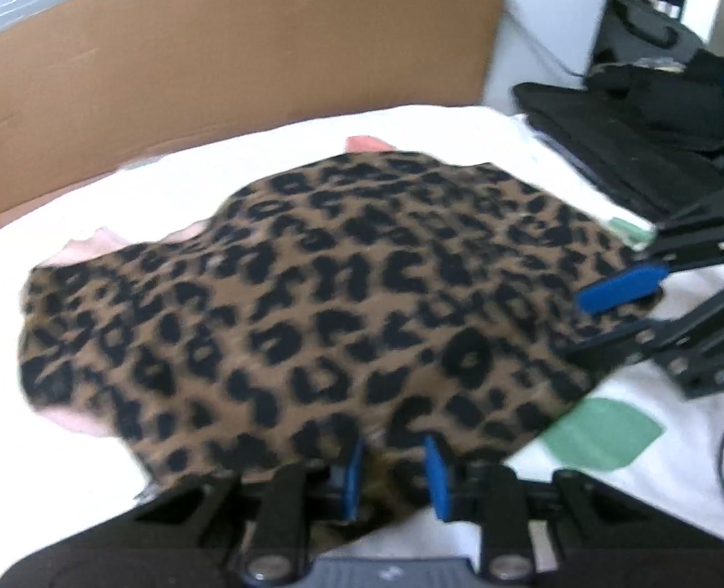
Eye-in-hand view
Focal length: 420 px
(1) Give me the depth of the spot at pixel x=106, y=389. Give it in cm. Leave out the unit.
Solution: 15.8
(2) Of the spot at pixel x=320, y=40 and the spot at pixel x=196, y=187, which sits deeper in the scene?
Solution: spot at pixel x=320, y=40
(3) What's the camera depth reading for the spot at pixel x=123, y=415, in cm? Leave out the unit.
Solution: 15.2
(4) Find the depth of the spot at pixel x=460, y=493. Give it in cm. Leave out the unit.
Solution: 8.6
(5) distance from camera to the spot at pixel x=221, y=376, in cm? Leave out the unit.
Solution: 15.8
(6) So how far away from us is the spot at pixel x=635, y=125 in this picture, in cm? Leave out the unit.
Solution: 42.8
